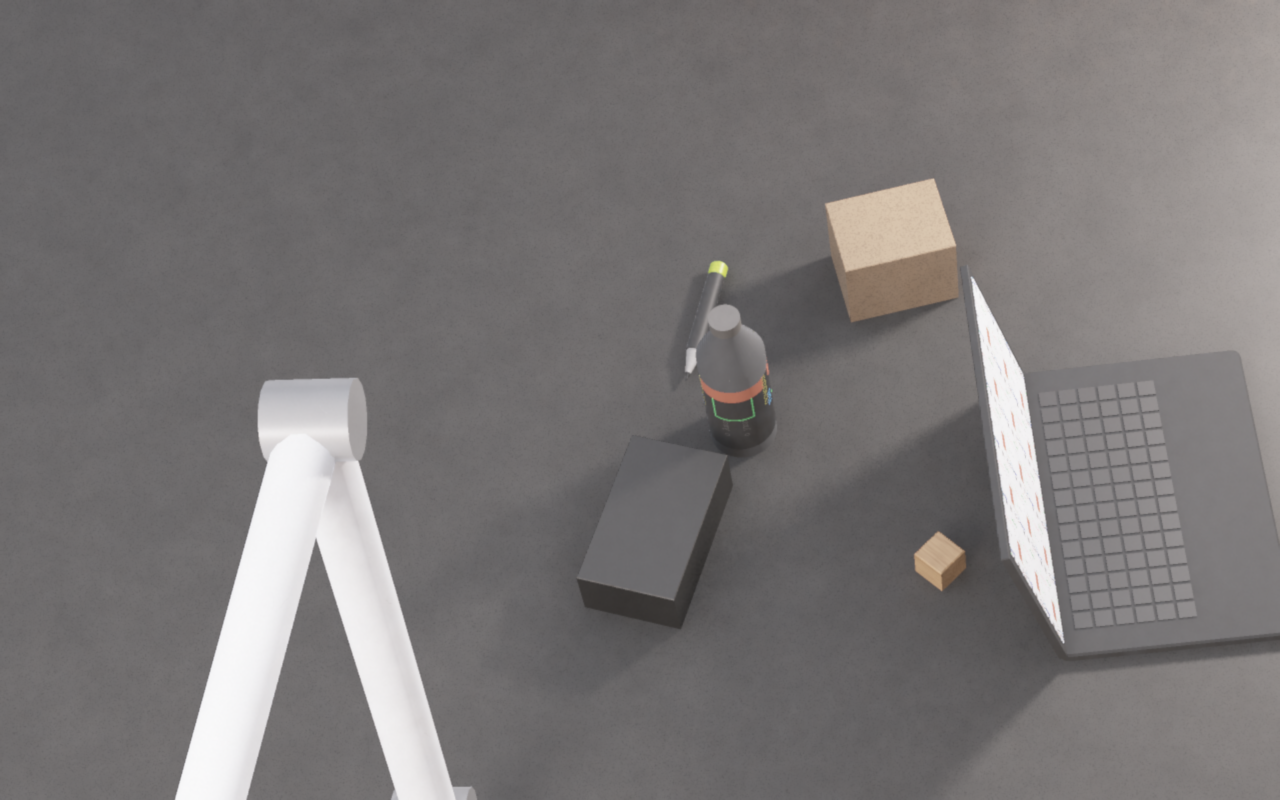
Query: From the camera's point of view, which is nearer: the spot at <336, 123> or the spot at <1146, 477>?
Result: the spot at <1146, 477>
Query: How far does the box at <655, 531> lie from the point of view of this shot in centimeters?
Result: 257 centimetres
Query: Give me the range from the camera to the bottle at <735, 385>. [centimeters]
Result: 257 centimetres
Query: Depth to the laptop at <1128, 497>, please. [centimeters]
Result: 258 centimetres
